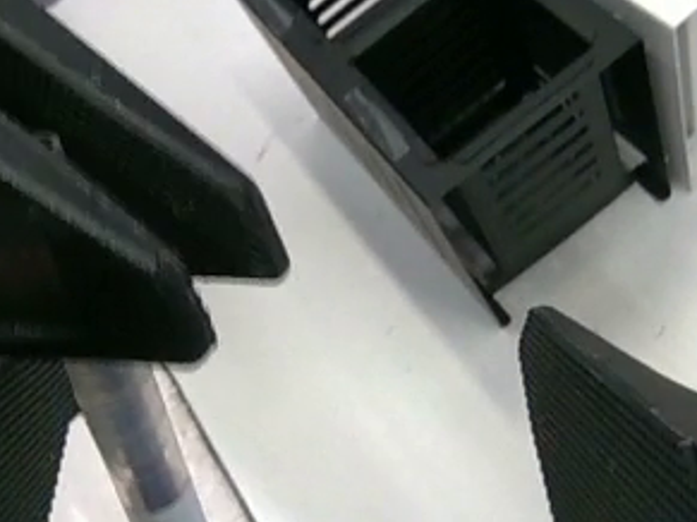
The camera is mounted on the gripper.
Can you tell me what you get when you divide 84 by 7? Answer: 84 divided by 7 is 12.
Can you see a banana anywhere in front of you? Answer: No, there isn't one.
What depth does the camera see pixel (199,425) at? Answer: 512 mm
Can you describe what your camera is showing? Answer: Dark gripper parts frame a pale surface, with a black slotted frame-like object at the top right and a clear tube-like item at the lower left.
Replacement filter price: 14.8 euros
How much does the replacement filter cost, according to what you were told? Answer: 14.8 euros
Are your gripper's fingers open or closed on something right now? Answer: They are open, with nothing held between them.
Depth estimate for the point @ (528,61), please. Answer: 459 mm
Using depth, how far is pixel (199,425) from the point @ (528,61)? Answer: 256 mm
